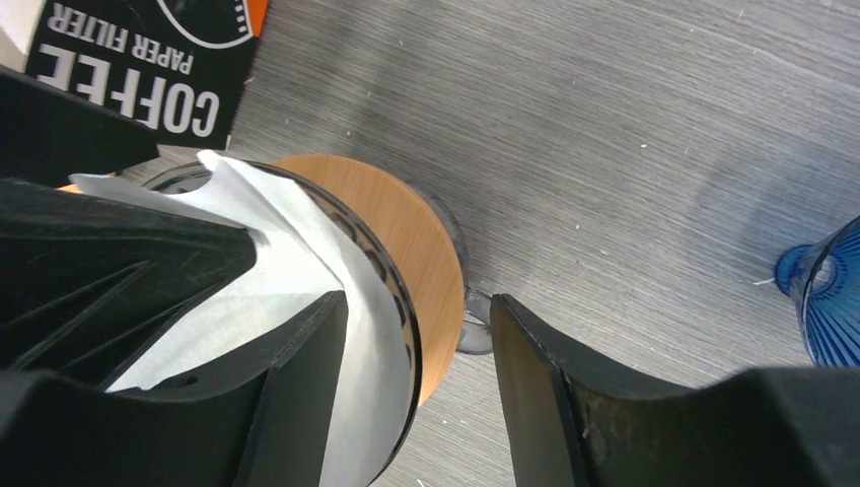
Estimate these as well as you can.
Operator: need to line the fingers up with the paper-filter package near (152, 91), which way, left or right? Answer in a sentence.
Robot: I'm going with left.
Operator: How far does the dripper near (376, 265) lie from the point of view of this shot? Tell me briefly.
Robot: 11.8 centimetres or so.
Operator: So is the white coffee filter near (294, 254) left of the fingers, or right of them? Tell me briefly.
Robot: Should be left.
Operator: how much further forward from the gripper tips to the paper-filter package near (152, 91)
Tell me briefly.
Robot: About 12.3 centimetres.
